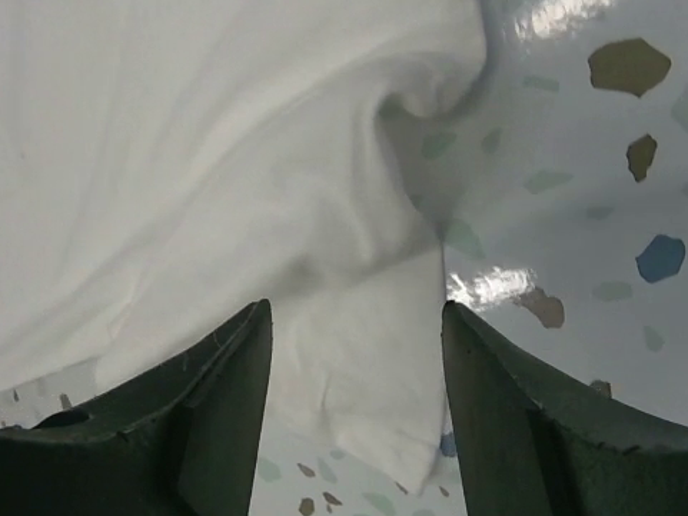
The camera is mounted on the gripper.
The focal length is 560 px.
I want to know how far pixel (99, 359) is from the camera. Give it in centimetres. about 33.9 centimetres
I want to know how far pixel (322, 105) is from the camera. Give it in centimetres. about 20.9 centimetres
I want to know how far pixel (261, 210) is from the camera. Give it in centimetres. about 24.0 centimetres
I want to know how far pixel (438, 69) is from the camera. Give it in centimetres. about 18.2 centimetres
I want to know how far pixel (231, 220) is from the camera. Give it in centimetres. about 25.0 centimetres
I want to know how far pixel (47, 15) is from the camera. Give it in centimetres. about 27.0 centimetres
